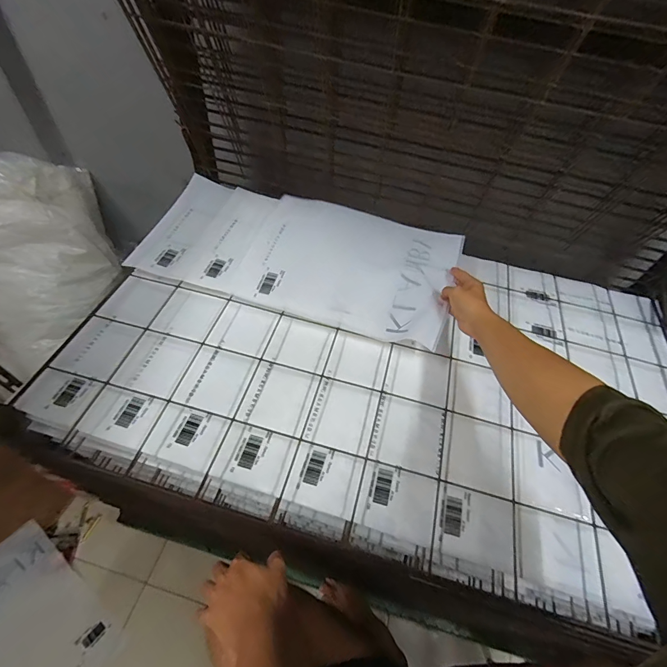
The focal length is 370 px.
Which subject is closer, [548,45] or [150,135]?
[548,45]

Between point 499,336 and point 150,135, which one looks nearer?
point 499,336

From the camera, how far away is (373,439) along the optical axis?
546mm

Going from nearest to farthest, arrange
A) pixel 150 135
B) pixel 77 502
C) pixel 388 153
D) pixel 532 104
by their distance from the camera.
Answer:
pixel 532 104 → pixel 388 153 → pixel 77 502 → pixel 150 135

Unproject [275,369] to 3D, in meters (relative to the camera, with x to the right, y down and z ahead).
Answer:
(-0.095, 0.059, 0.603)

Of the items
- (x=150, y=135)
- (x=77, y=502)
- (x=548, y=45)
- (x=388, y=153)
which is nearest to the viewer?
(x=548, y=45)

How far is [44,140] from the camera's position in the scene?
105.0 cm

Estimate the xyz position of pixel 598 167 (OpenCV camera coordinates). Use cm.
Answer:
(44.6, -28.1, 62.3)

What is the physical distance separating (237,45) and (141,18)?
0.471 feet

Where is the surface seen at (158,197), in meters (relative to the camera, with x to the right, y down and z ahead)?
(-0.577, -0.446, 1.215)

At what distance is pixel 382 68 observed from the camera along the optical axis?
1.957ft

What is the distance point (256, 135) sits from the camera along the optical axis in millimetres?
753

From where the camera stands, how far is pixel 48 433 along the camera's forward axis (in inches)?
21.93

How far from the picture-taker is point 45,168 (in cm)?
92.0

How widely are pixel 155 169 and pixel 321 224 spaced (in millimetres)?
768

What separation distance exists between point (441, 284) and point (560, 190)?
0.904 ft

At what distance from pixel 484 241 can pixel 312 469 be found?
598 millimetres

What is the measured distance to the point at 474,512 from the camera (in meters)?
0.491

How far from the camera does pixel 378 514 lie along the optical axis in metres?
0.489

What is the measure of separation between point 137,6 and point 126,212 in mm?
756

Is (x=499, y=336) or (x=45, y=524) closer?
(x=499, y=336)

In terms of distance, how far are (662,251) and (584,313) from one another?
7.03 inches

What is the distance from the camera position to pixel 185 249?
28.68 inches
